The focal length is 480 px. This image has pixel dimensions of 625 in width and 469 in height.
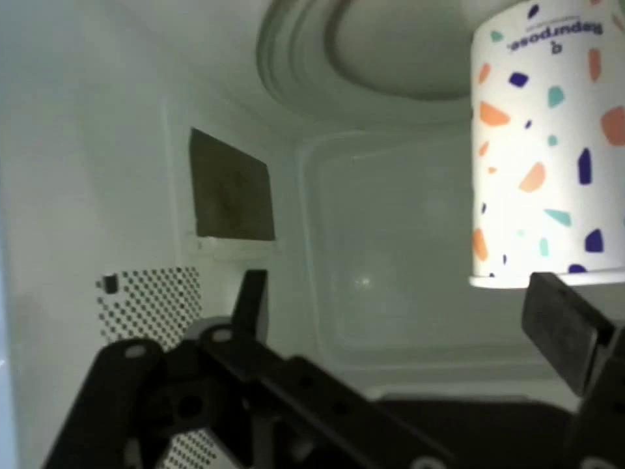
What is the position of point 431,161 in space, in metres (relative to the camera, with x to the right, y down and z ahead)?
(0.099, -0.061, 0.396)

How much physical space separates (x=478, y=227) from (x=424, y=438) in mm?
148

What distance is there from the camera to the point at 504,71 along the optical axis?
0.649 feet

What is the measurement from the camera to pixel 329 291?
0.40 meters

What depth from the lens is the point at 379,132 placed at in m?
0.38

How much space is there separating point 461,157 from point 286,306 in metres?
0.19

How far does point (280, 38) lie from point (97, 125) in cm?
8.3

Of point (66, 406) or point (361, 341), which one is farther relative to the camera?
point (361, 341)

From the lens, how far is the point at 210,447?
20.4cm

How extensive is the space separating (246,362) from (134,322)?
0.08 m

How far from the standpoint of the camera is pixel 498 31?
0.662ft

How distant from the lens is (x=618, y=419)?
0.08 m

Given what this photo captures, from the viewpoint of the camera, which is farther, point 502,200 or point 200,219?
point 200,219

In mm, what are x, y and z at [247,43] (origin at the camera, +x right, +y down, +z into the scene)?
(-28, -83, 208)

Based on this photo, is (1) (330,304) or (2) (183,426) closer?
(2) (183,426)

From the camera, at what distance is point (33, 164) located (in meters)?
0.13

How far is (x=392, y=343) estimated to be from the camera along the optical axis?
39.5cm
